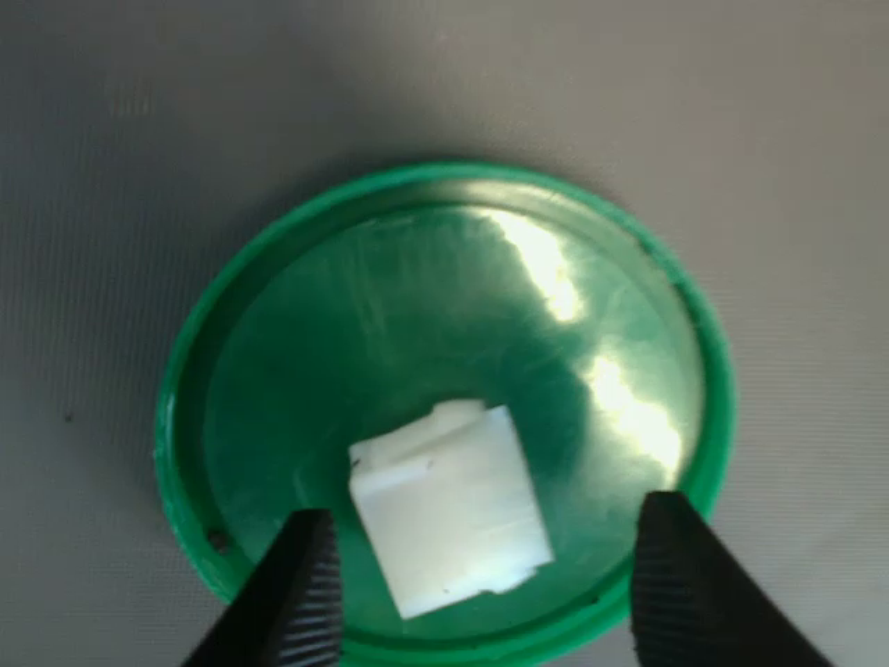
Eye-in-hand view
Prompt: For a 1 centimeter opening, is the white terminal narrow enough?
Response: No

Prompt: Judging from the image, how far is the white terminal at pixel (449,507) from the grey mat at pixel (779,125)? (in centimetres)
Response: 7.3 centimeters

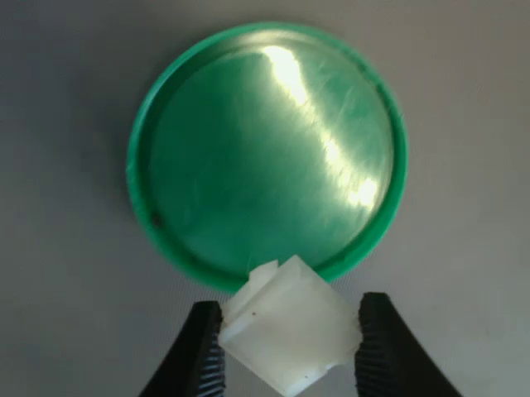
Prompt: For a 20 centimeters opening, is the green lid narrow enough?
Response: Yes

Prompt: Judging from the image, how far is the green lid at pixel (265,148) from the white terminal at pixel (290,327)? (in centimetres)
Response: 6.3 centimeters

